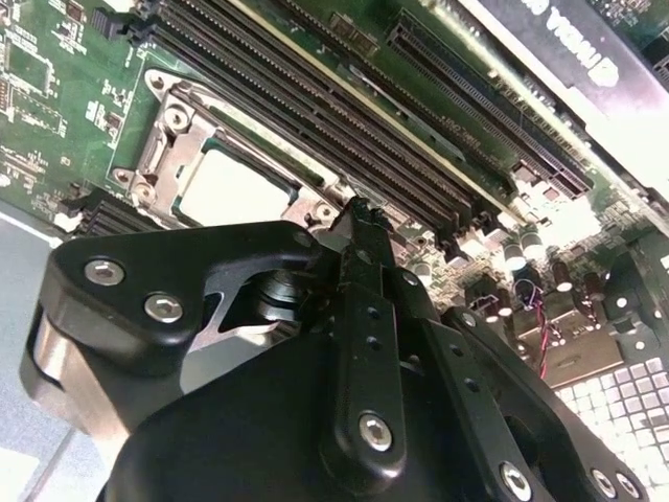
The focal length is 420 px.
- So is the point at (505, 96) further from the camera than 300 millimeters, would you say? Format: JSON
- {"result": false}
- Between the point at (345, 317) and the point at (33, 287), what's closest to the camera? Format: JSON
- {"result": "point at (345, 317)"}
- distance from camera to the point at (548, 191) in millimetres? Format: JSON
- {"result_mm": 159}
- Find the distance between the point at (348, 81) and the camera. In millimetres, please. Format: JSON
- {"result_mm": 113}
- What is the direct line distance between the point at (348, 81) and the point at (554, 410) in millimetres? Format: JSON
- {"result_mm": 95}
- Depth to the point at (554, 410), please. In millimetres, please. Format: JSON
- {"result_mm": 89}
- camera to the point at (213, 101) distance pls
In millimetres, please. Format: JSON
- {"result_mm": 155}
